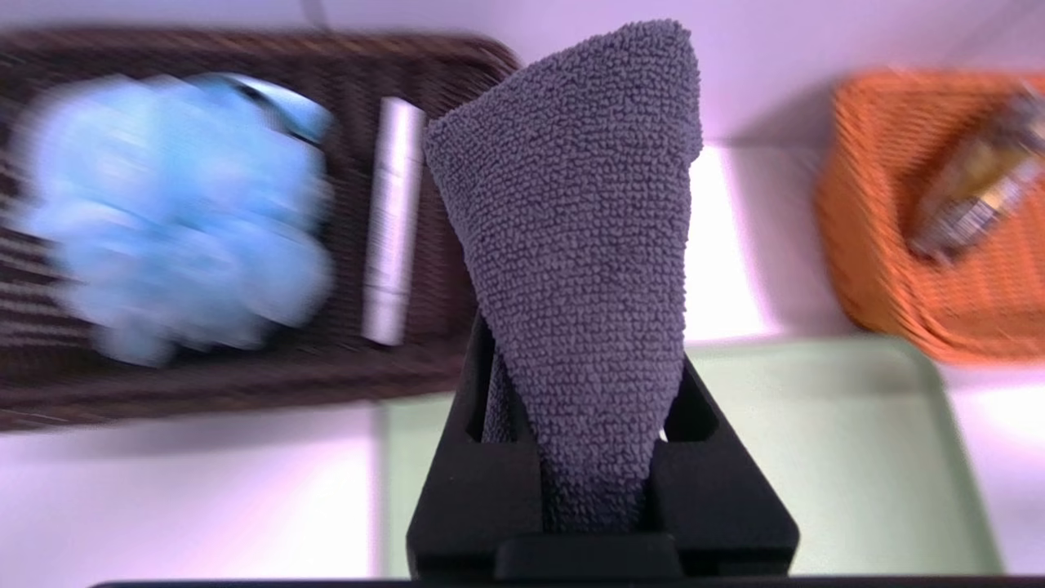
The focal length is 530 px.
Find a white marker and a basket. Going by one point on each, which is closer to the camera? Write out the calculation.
White marker: pixel (397, 158), depth ≈ 31.6 cm
Basket: pixel (67, 386), depth ≈ 22.8 cm
Depths: 22.8 < 31.6
Answer: basket
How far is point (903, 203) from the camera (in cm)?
41.9
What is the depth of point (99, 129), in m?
0.235
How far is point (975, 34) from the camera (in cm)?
33.4
